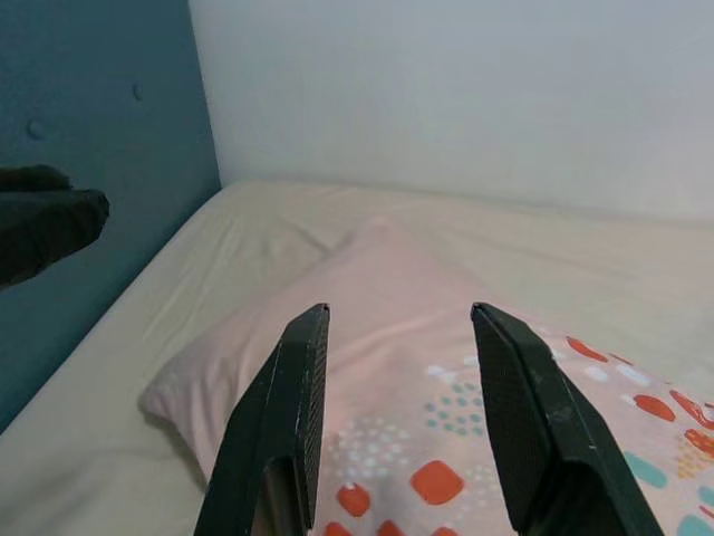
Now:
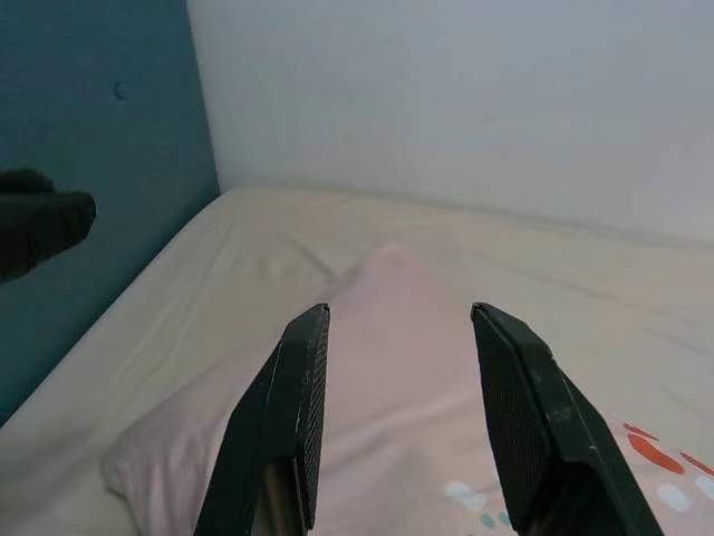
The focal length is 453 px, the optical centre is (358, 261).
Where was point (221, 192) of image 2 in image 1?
[222, 186]
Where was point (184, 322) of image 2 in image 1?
[199, 293]
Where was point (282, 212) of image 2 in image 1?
[280, 201]
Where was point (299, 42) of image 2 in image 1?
[292, 49]
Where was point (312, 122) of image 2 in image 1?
[305, 120]
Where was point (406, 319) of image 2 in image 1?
[394, 267]
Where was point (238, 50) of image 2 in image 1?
[237, 57]
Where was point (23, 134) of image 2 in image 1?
[63, 128]
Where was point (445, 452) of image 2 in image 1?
[426, 349]
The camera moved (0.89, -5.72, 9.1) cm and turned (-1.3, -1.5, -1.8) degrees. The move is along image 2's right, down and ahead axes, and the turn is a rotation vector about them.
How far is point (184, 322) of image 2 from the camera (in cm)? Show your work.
Same point in image 1: (199, 293)
Lens distortion: small
Without the rotation = (199, 293) rotated by (1.3, 1.5, 1.8) degrees = (212, 278)
Shift in y = 278 − 322 = -44 px
Pixels from centre = 278 − 261 = 17 px
Depth = (focal length × move down − pixels from centre × move ahead) ÷ shift = (453 × (-5.72) − 17 × 9.1) ÷ (-44) = (-2591.16 − 154.7) ÷ (-44) = -2745.86 ÷ (-44) = 62.4 cm
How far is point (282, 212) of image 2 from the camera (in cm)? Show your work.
Same point in image 1: (280, 201)
Lens distortion: small
Without the rotation = (280, 201) rotated by (1.3, 1.5, 1.8) degrees = (294, 189)
Shift in y = 189 − 212 = -23 px
Pixels from centre = 189 − 261 = -72 px
Depth = (focal length × move down − pixels from centre × move ahead) ÷ shift = (453 × (-5.72) − (-72) × 9.1) ÷ (-23) = (-2591.16 − (-655.2)) ÷ (-23) = -1935.96 ÷ (-23) = 84.2 cm
